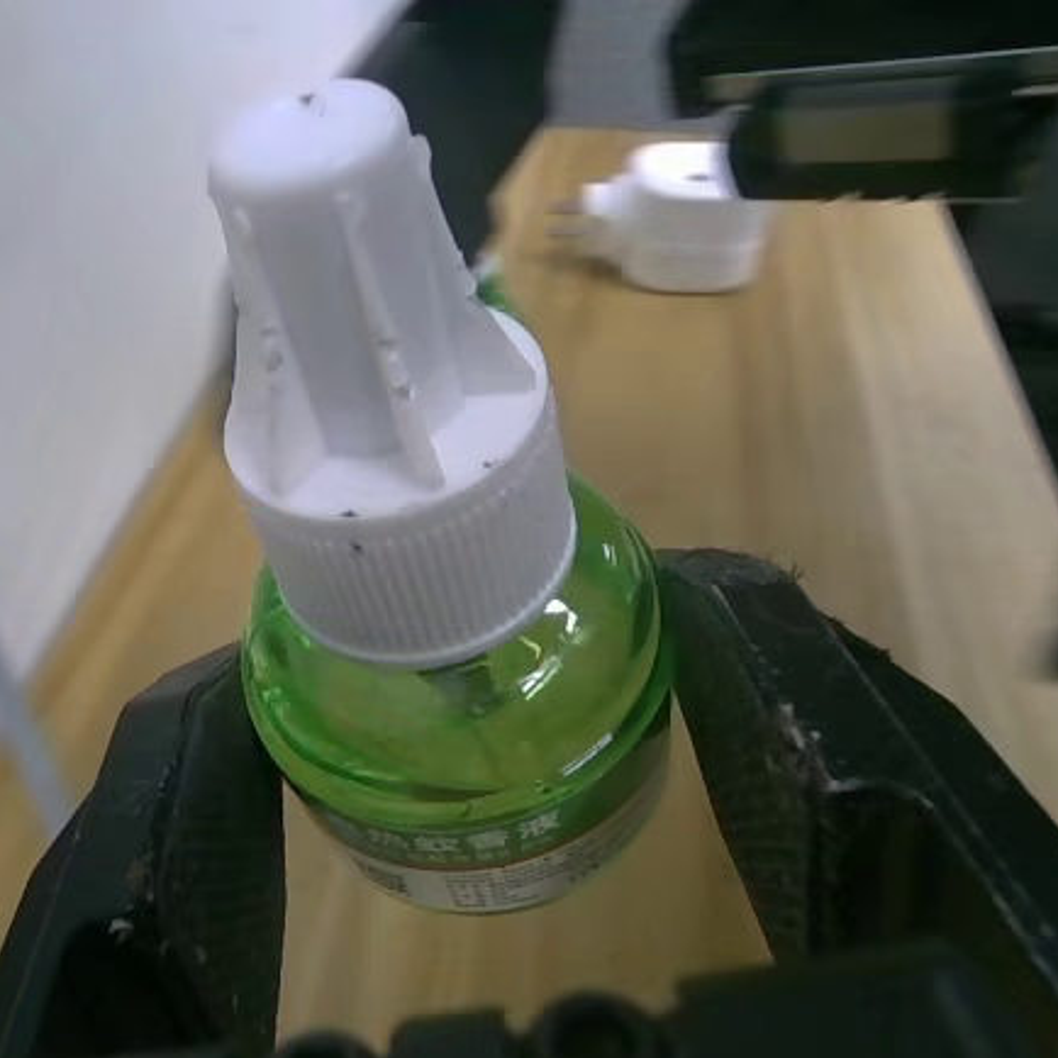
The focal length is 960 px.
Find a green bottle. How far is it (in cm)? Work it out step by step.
Position in the image: (454, 656)
Endpoints: (418, 138), (476, 909)
Size in the image = sqrt((476 - 418)^2 + (909 - 138)^2) = 773 px
Real size: about 6.6 cm
Distance = focal length * real size / size in the image = 960 * 6.6 / 773 = 8.2 cm
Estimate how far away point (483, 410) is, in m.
0.070
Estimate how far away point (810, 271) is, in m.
0.402
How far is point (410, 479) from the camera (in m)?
0.068
